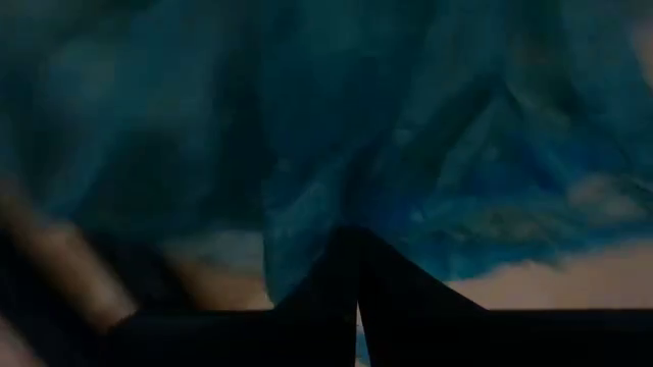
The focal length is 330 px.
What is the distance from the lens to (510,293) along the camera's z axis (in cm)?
22.2

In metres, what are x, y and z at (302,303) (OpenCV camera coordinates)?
(-0.005, 0.021, 0.060)

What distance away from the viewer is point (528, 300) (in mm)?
225

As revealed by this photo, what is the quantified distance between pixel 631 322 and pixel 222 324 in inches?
1.74

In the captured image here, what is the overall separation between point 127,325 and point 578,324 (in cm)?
4.8

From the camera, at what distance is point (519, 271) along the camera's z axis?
0.22 m

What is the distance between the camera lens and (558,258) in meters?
0.22

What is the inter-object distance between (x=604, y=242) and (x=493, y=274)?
0.08m

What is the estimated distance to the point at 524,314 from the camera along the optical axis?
0.04m

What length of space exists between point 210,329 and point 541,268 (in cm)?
24.9

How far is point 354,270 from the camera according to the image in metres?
0.07

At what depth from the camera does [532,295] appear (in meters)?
0.23

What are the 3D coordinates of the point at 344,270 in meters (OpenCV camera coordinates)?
(0.004, 0.019, 0.074)

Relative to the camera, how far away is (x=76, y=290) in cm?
15.6

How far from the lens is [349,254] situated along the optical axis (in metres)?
0.08

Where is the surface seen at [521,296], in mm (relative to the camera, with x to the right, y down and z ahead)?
(132, 75, 224)
